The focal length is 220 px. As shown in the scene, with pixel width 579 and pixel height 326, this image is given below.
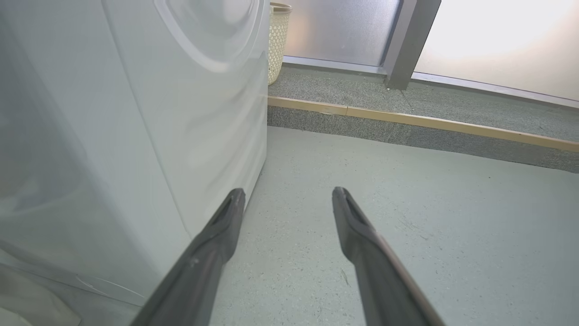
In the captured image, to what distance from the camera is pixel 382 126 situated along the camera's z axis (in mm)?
798

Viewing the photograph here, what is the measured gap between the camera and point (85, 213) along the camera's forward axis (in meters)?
0.166

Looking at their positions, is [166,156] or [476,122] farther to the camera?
[476,122]

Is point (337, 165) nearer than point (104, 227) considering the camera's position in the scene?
No

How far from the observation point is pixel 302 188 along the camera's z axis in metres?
0.627

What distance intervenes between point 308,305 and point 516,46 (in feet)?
4.073

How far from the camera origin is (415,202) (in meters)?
0.612

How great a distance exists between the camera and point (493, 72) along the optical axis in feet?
3.042

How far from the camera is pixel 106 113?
0.134m

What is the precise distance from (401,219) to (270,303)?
37.9cm

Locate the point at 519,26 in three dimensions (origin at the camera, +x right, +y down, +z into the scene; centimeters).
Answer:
(90.7, -52.4, 80.5)

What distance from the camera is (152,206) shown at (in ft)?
0.632

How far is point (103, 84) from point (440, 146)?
95.7 centimetres

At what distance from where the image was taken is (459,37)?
861 mm

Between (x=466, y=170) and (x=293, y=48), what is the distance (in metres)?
0.822

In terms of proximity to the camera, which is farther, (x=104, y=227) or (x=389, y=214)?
(x=389, y=214)

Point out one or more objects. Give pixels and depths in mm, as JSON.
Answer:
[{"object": "washing machine", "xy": [135, 136], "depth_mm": 161}]

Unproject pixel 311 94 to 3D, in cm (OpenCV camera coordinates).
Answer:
(9.0, -24.6, 81.9)
